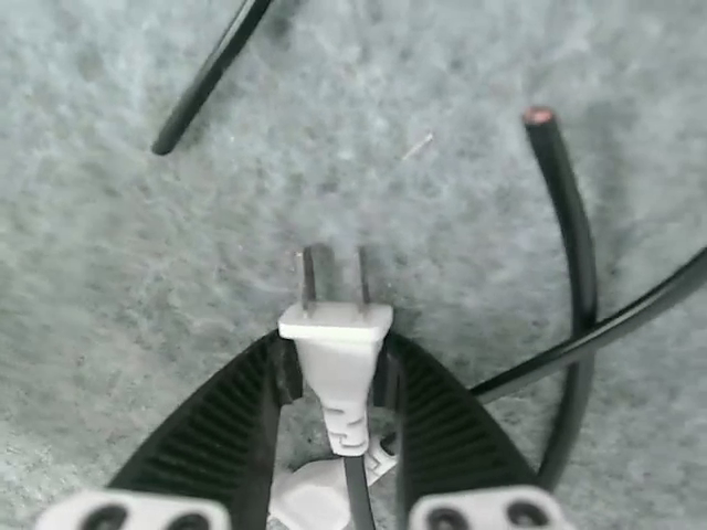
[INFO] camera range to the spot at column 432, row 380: 10 cm
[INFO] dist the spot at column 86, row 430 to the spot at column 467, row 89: 16 cm
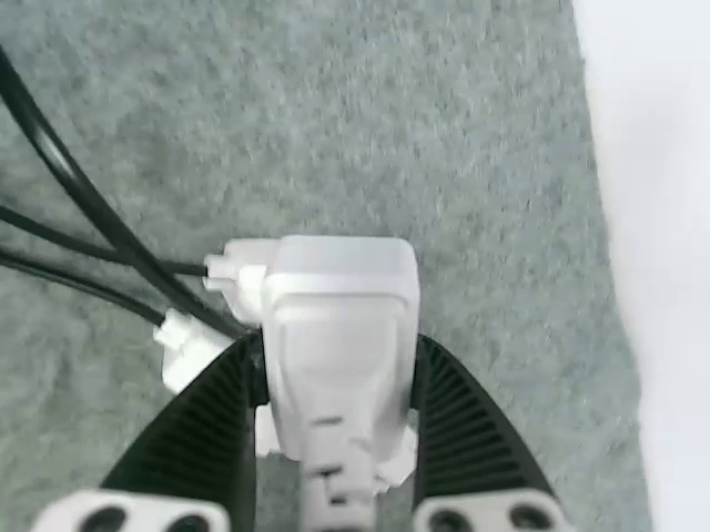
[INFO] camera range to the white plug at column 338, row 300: 11 cm
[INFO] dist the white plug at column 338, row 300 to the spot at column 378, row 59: 12 cm
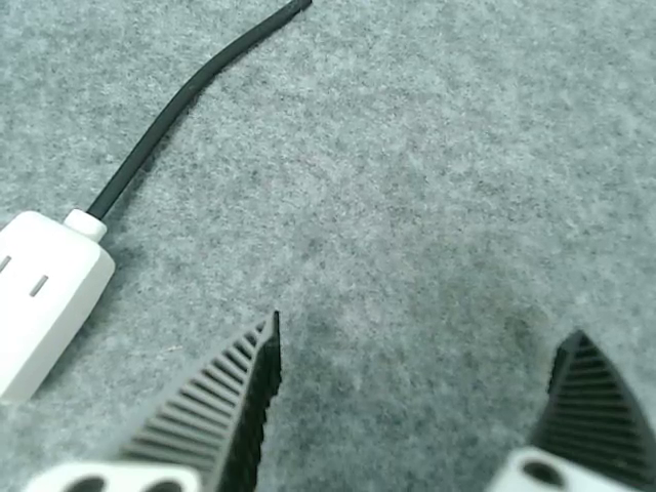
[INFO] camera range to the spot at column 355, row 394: 15 cm
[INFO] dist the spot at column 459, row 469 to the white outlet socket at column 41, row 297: 14 cm
